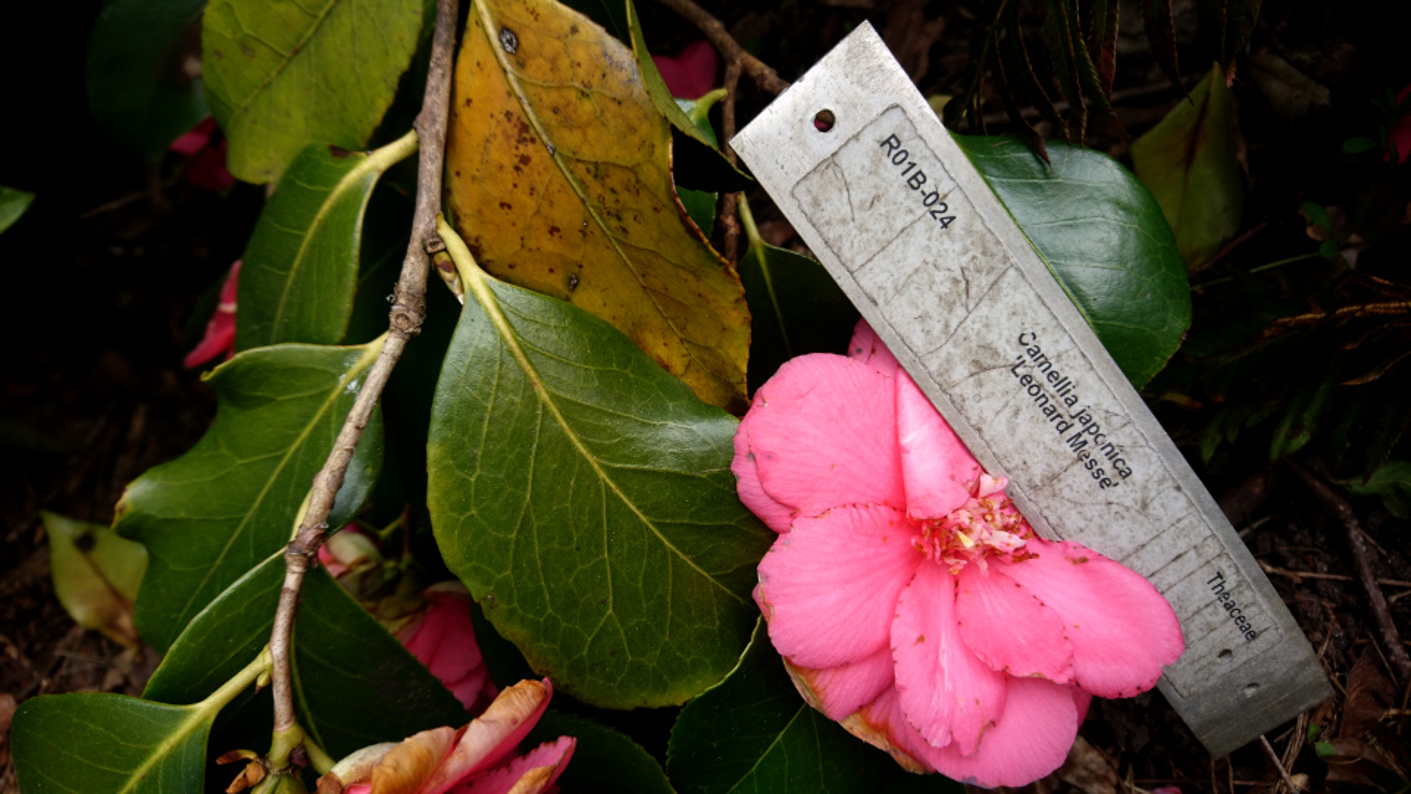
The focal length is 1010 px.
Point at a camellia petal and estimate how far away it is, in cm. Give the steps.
Location: (941, 666)
Endpoints: (917, 569), (967, 755)
Size in pixels = √((967 - 917)² + (755 - 569)²) = 193 px
Real size ≈ 3.2 cm
Distance from the camera = focal length × real size / size in pixels = 1010 × 3.2 / 193 = 16.7 cm
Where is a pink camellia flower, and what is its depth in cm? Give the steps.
Location: (929, 580)
Endpoints: (757, 394), (1075, 734)
Size in pixels = √((1075 - 757)² + (734 - 394)²) = 466 px
Real size ≈ 8.1 cm
Distance from the camera = focal length × real size / size in pixels = 1010 × 8.1 / 466 = 17.6 cm
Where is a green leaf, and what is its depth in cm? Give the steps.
Location: (587, 502)
Endpoints: (441, 228), (693, 691)
Size in pixels = √((693 - 441)² + (691 - 228)²) = 527 px
Real size ≈ 9.6 cm
Distance from the camera = focal length × real size / size in pixels = 1010 × 9.6 / 527 = 18.4 cm
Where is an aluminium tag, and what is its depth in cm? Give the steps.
Location: (1025, 375)
Endpoints: (801, 81), (1289, 716)
Size in pixels = √((1289 - 801)² + (716 - 81)²) = 801 px
Real size ≈ 14.5 cm
Distance from the camera = focal length × real size / size in pixels = 1010 × 14.5 / 801 = 18.3 cm
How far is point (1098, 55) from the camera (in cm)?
18.1
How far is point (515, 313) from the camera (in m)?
0.19
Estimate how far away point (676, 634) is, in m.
0.18
